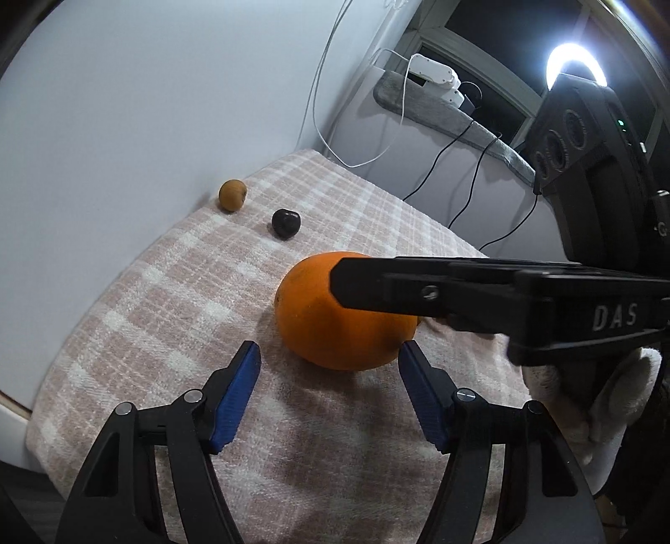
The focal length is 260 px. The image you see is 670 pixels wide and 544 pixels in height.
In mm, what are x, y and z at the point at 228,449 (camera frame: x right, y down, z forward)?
(-46, 77, 90)

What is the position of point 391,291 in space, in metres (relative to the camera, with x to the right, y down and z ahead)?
(0.019, 0.004, 0.078)

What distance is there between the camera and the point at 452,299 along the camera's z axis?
0.211ft

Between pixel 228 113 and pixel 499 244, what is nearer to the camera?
pixel 228 113

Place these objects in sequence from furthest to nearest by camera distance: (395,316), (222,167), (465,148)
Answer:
1. (465,148)
2. (222,167)
3. (395,316)

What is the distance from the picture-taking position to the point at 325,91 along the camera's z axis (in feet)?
1.045

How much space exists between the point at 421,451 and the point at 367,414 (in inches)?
1.72

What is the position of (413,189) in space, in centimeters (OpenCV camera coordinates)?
(18.7, -20.0, 53.7)

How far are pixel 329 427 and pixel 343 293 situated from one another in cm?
7.5

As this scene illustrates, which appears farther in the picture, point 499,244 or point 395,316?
point 499,244

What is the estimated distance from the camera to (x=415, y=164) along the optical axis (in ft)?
1.639

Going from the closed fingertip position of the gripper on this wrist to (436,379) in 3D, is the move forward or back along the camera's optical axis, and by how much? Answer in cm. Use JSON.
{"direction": "back", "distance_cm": 4.7}

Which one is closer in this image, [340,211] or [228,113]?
[228,113]

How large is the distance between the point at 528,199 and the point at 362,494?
0.648 meters

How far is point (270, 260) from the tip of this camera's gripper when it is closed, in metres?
0.082

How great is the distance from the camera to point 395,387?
5.84 inches

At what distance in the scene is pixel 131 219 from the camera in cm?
12.0

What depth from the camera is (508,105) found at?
0.830m

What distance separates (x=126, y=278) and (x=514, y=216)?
696 mm

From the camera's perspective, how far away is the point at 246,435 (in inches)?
3.85

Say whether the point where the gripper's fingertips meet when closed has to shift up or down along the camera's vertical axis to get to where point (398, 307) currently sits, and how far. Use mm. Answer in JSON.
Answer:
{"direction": "up", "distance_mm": 26}

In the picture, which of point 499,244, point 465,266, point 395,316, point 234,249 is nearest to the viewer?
point 465,266

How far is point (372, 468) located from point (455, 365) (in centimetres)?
11.3

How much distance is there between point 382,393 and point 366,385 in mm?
12

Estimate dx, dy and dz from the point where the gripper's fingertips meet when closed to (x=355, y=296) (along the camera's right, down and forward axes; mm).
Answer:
(9, -28, -41)

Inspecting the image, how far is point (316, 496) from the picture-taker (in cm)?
8.8

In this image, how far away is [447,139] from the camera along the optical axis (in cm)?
44.2
